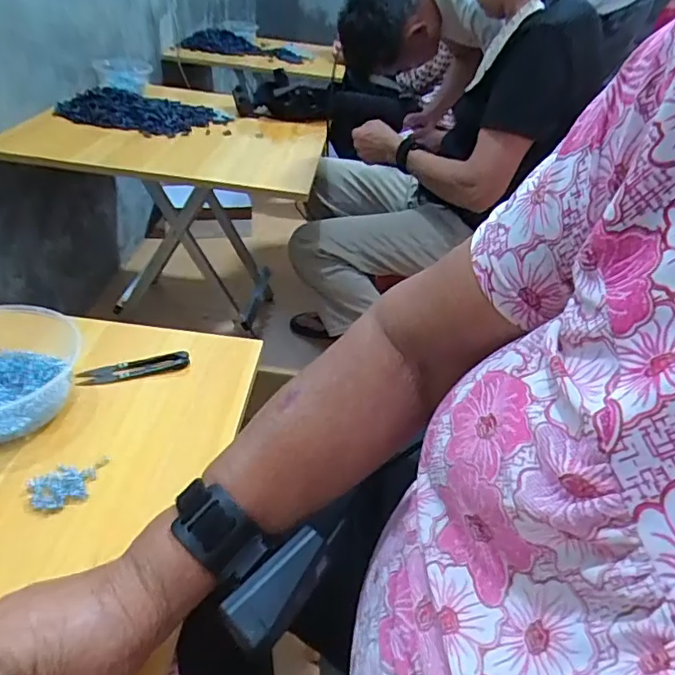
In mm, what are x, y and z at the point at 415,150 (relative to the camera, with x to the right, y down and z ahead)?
(152, -365, 1072)

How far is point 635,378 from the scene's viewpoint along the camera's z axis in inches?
7.85

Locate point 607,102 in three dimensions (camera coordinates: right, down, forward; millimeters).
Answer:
(120, -104, 244)

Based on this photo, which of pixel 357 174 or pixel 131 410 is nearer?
pixel 131 410

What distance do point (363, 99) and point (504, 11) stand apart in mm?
737

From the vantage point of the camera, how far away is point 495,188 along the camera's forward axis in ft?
3.258

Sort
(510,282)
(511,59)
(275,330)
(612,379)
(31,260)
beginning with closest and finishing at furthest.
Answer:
(612,379) → (510,282) → (511,59) → (31,260) → (275,330)

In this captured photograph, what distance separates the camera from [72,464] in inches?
17.41

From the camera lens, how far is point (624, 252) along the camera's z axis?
0.218 metres

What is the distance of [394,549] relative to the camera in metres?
0.349

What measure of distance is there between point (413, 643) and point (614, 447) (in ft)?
0.512

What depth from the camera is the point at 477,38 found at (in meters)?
1.406

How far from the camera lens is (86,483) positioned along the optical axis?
0.429 m

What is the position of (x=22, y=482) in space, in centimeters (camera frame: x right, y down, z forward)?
(-24.2, 11.1, 42.2)

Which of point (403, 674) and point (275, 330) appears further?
point (275, 330)

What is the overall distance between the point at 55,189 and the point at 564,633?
1191 millimetres

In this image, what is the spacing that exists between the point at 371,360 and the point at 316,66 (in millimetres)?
1809

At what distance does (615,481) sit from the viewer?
7.52 inches

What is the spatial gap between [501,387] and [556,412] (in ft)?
0.107

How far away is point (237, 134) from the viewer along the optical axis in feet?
3.992

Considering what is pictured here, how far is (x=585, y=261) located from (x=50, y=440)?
0.427 meters

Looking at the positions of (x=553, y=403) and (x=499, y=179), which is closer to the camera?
(x=553, y=403)

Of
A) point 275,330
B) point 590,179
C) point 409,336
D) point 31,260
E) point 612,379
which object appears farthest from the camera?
point 275,330
